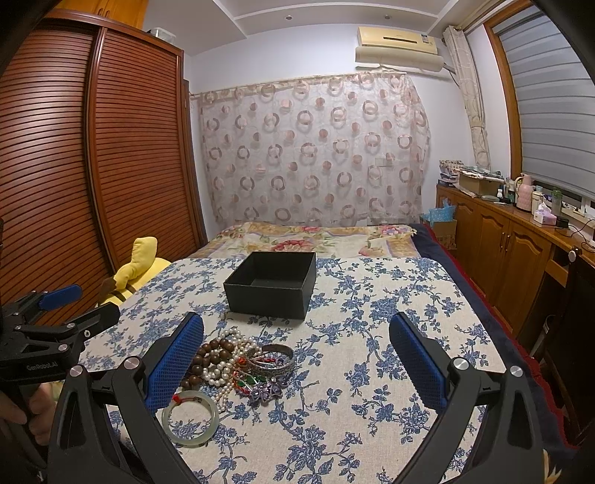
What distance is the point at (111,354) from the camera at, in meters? approximately 0.255 meters
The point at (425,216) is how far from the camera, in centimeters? approximately 182.4 centimeters
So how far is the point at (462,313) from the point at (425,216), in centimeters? approximately 182.7 centimeters
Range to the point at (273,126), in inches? approximately 78.1 inches
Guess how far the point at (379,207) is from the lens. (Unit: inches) approximately 84.3 inches
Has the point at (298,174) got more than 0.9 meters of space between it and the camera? yes
